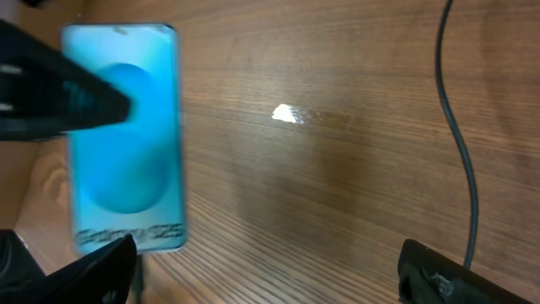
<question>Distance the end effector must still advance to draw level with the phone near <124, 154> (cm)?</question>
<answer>8.1cm.</answer>
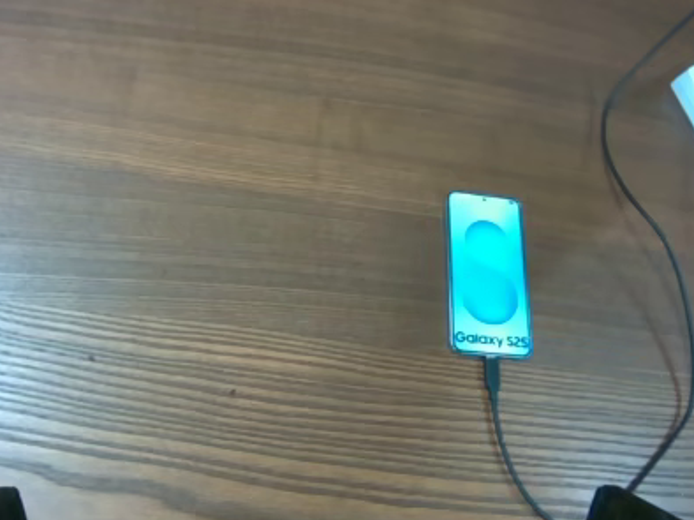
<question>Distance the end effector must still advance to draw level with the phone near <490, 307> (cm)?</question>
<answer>36.2cm.</answer>
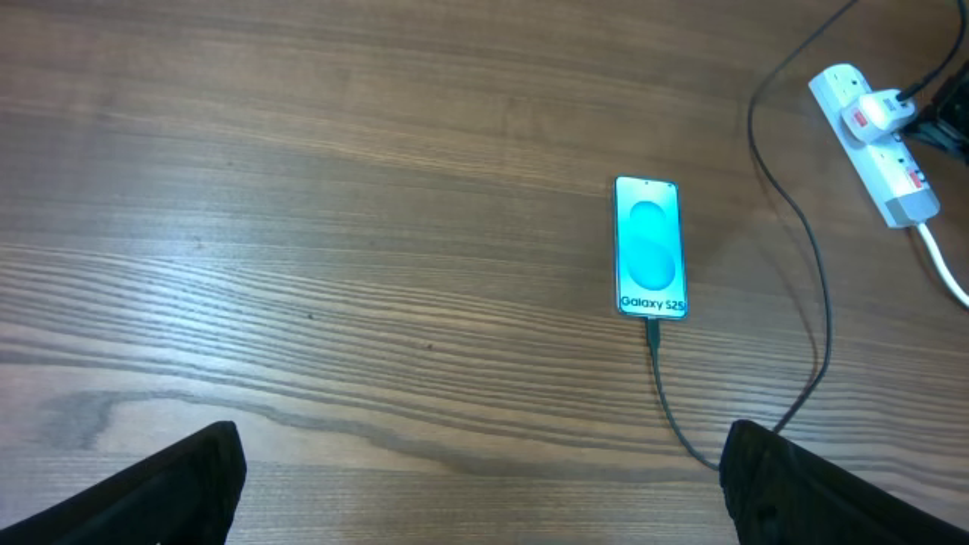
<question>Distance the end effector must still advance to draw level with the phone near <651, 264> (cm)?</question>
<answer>36.5cm.</answer>
